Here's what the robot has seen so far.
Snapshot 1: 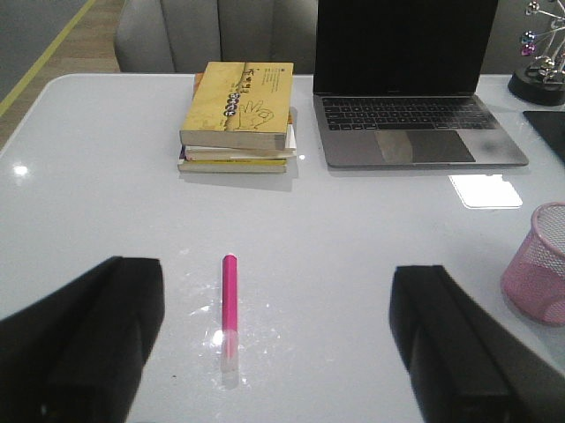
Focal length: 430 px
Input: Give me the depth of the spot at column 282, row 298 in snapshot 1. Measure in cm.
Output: Approximately 46.6 cm.
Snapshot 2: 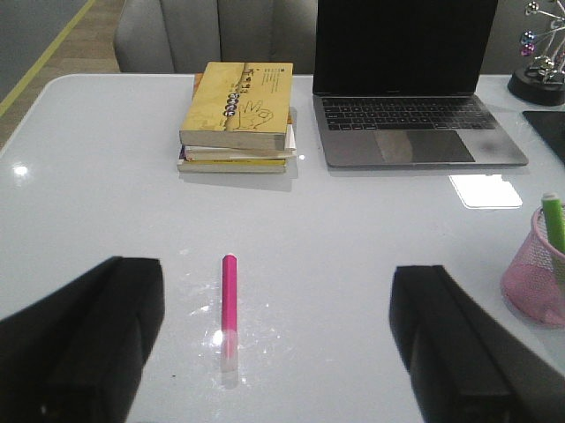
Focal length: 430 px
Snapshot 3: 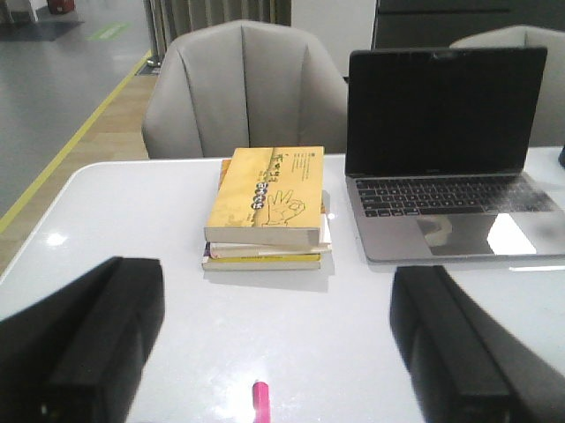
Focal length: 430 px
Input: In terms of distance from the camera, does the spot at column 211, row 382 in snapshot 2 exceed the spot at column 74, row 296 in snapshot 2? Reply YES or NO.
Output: YES
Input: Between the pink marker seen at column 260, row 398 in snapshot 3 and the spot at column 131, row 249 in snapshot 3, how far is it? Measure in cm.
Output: Around 29.5 cm.
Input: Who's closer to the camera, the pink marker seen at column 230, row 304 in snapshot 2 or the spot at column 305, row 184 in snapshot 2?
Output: The closer one is the pink marker seen at column 230, row 304 in snapshot 2.
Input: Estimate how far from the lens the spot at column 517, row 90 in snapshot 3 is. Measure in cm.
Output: I'd say 68.0 cm.
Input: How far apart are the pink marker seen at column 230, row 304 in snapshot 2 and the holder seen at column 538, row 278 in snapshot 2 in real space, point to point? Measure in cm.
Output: Roughly 30.6 cm.
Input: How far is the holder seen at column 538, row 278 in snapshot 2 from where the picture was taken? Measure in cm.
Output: I'd estimate 42.7 cm.
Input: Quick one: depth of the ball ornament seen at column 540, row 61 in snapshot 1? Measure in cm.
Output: I'd estimate 81.6 cm.
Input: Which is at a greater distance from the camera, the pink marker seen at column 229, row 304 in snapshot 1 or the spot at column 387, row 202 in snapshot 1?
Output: Looks like the spot at column 387, row 202 in snapshot 1.
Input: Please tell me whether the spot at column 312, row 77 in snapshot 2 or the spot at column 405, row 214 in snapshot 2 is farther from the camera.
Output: The spot at column 312, row 77 in snapshot 2, it's more distant.
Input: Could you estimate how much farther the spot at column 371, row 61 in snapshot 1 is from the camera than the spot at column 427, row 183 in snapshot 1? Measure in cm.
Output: Roughly 13.8 cm farther from the camera.
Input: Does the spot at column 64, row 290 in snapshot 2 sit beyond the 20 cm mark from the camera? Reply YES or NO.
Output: NO
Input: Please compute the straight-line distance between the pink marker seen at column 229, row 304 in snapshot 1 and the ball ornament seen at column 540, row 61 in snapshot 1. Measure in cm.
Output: They're about 74.6 cm apart.
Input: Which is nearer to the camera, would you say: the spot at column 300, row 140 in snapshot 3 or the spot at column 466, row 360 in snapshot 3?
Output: The nearer one is the spot at column 466, row 360 in snapshot 3.
